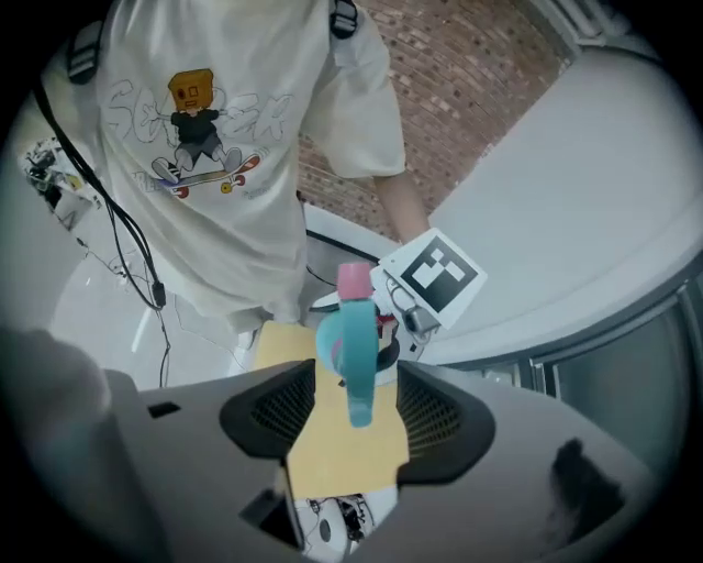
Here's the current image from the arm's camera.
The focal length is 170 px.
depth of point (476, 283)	12.6 centimeters.
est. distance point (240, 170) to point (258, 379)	23.8 centimeters.
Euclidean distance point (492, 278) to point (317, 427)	96.0 centimeters.
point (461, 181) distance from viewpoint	102.3 centimeters.
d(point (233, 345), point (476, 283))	151.7 centimeters.
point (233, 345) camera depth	108.5 centimeters.
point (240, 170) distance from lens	16.3 centimeters.
